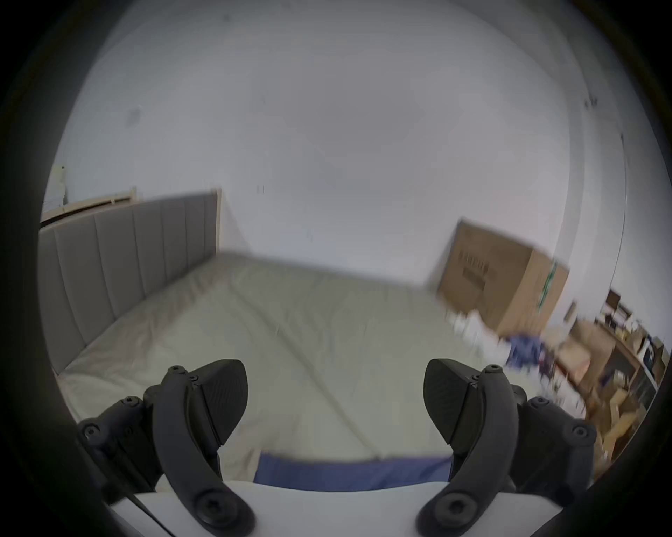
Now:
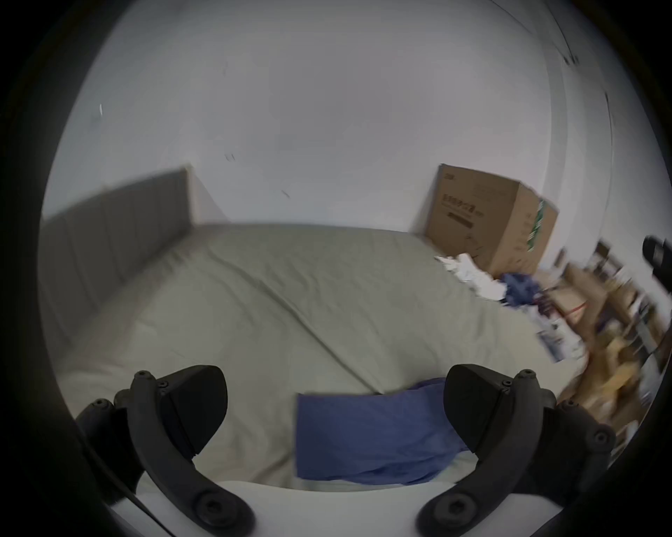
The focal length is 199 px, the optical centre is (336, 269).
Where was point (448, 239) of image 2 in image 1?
[460, 297]
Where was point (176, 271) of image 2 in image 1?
[197, 298]
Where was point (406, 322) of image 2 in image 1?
[409, 381]
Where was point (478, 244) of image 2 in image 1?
[488, 306]
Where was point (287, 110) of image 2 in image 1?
[321, 155]
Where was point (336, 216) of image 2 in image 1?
[355, 264]
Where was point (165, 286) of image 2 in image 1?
[185, 311]
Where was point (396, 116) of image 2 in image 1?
[422, 171]
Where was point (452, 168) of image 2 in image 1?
[470, 227]
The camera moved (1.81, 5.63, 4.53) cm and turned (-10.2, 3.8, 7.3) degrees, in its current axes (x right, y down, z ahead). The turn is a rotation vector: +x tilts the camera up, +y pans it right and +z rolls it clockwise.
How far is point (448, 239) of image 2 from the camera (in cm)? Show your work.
Same point in image 1: (460, 297)
Lens distortion: too large to triangulate
Depth: about 100.8 cm
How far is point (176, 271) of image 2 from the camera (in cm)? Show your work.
Same point in image 1: (197, 298)
Lens distortion: too large to triangulate
Depth: about 52.0 cm
